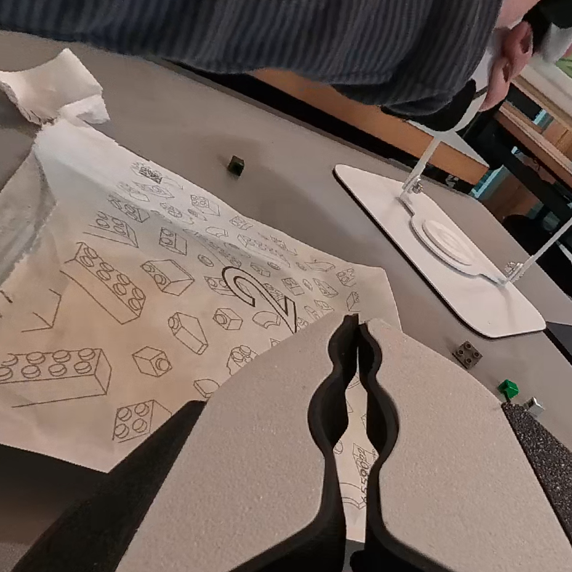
How far from the camera would you say the spot at pixel 473,351 is (inches)?
Close to 13.0 in.
distance camera the torn white paper bag @ 149,292
I need it in inches.
Depth: 7.2 in.
delta depth the spot at pixel 513,117 vs the spot at pixel 564,515 (inches)?
It's 76.5 in farther away.
